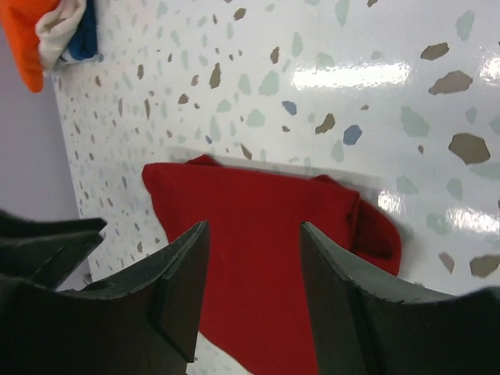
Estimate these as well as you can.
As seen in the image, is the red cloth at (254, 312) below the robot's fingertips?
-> Yes.
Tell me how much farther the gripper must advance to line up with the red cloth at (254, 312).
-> 0.02 m.
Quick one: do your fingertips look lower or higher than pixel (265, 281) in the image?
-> Higher.
